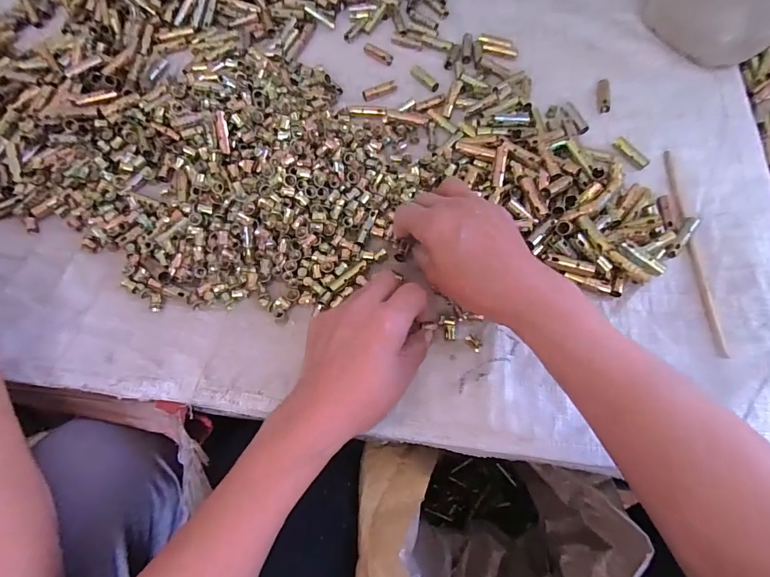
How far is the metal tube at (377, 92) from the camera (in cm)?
46.5
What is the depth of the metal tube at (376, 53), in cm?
49.3
